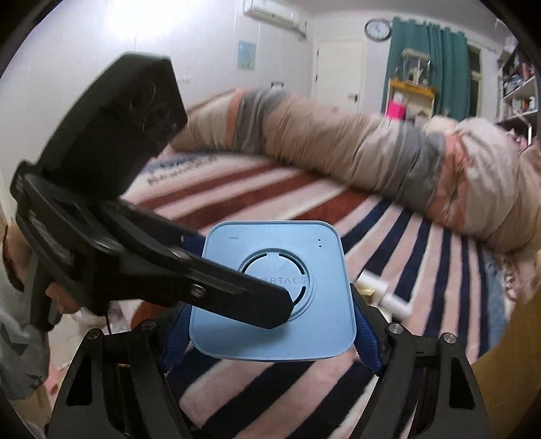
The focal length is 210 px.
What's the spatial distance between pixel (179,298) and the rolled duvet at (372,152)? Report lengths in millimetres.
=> 581
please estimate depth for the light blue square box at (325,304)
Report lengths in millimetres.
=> 90
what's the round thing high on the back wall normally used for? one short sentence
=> It's a clock, used for telling the time.
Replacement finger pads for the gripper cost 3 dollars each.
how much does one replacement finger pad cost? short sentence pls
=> One replacement finger pad costs 3 dollars.
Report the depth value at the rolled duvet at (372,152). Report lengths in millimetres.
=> 493
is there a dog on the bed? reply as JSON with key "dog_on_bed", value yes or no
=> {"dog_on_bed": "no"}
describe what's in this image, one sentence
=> A black gripper is at a light blue rounded-square object in front of a bed with striped bedding, with a white wall and a teal curtain in the background.
